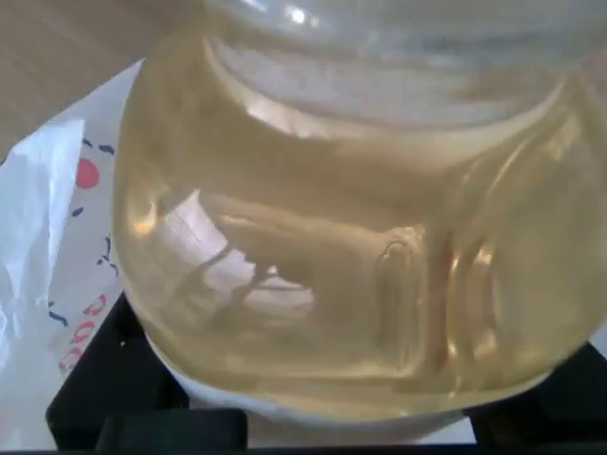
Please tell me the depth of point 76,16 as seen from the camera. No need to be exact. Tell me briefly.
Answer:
I'd say 343 millimeters.
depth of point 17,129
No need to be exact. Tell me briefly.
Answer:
I'd estimate 272 millimeters.
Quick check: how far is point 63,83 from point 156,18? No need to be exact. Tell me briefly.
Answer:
It's about 106 millimeters.
